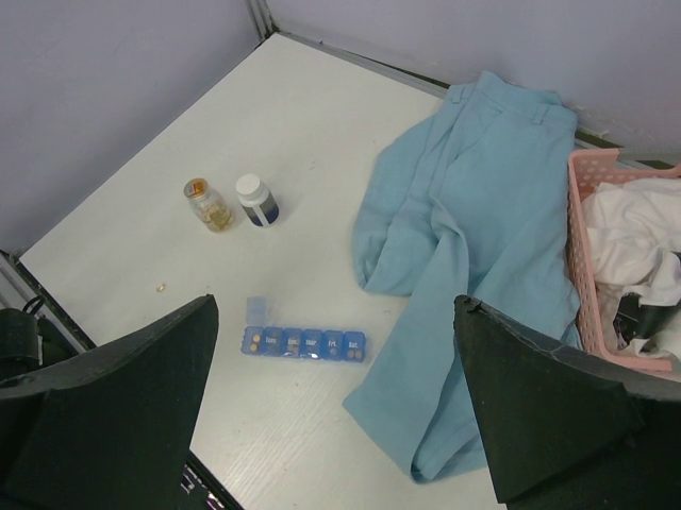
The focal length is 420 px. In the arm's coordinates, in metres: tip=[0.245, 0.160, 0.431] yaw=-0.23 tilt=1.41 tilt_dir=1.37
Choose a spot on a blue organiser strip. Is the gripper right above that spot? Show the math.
Blue organiser strip: at (280, 342)
Where the gripper would land: (391, 431)
Gap right in the image: about -0.144 m
Gap up in the image: about 0.118 m
Image right, in the arm's axes = (cos(yaw), sin(yaw)) = (cos(-0.23), sin(-0.23)) = (0.974, -0.228)
Image up, in the arm's axes = (-sin(yaw), cos(yaw)) = (0.228, 0.974)
Move = gap right * image right + gap up * image up = -0.144 * (0.974, -0.228) + 0.118 * (0.228, 0.974) = (-0.113, 0.148) m
Goal = tip + move = (0.245, 0.160) + (-0.113, 0.148) = (0.132, 0.308) m
Length of the move = sqrt((-0.113)^2 + 0.148^2) = 0.186 m
Lined up (within 0.02 m)? 0.186 >= 0.02, so no
